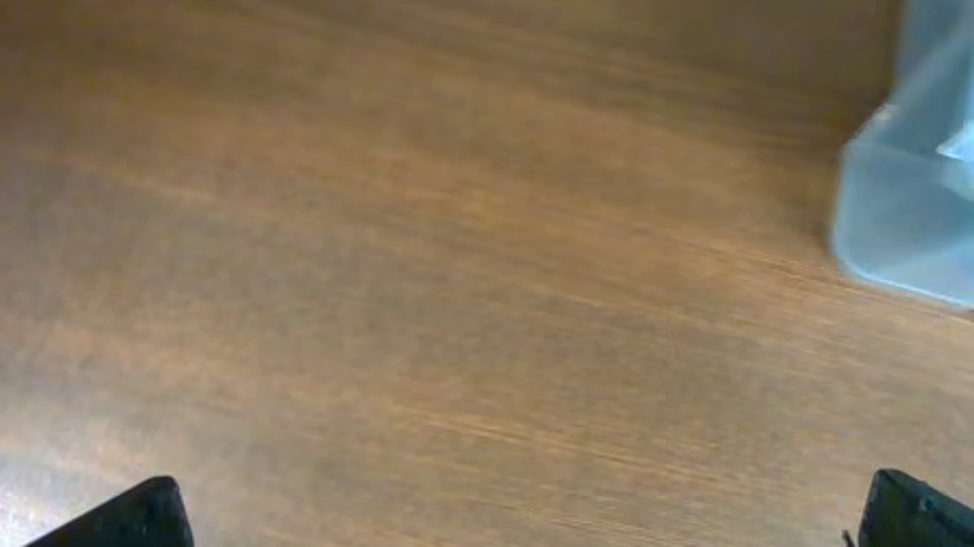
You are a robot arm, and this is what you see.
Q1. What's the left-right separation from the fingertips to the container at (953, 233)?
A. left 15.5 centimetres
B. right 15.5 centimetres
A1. B

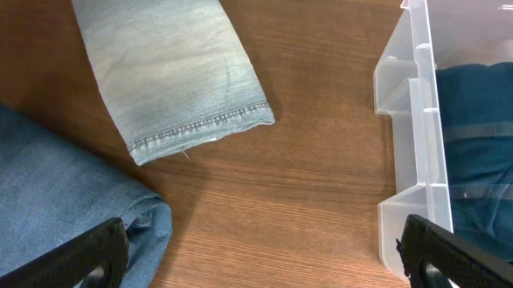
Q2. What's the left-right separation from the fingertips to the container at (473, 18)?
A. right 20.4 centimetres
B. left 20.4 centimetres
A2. A

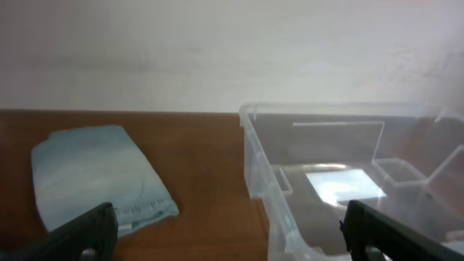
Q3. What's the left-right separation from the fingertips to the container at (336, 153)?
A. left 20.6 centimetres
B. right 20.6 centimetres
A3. B

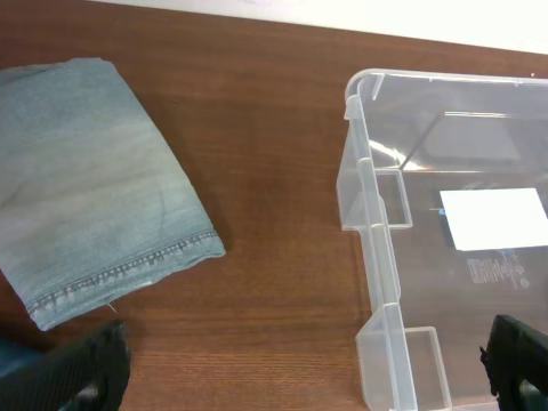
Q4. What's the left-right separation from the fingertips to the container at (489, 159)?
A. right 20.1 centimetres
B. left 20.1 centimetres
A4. A

